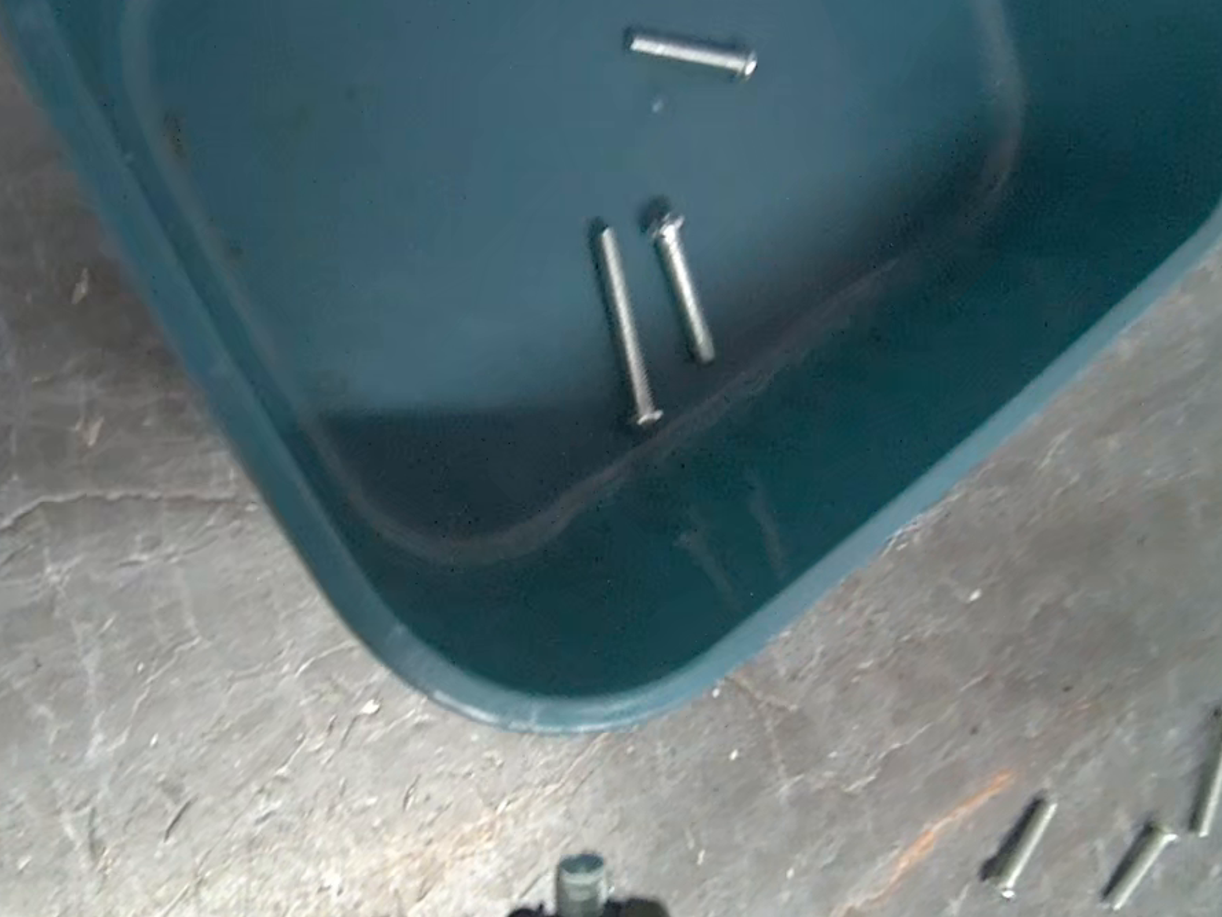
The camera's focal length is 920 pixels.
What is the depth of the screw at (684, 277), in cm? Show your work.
Real span: about 3.5 cm
Opposite edges: (660, 209), (714, 359)
Span in the image = sqrt((714 - 660)^2 + (359 - 209)^2) = 159 px
Depth = focal length * real span / span in the image = 920 * 3.5 / 159 = 20.3 cm
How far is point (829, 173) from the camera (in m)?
0.235
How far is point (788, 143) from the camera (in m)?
0.229
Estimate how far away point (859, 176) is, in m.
0.239
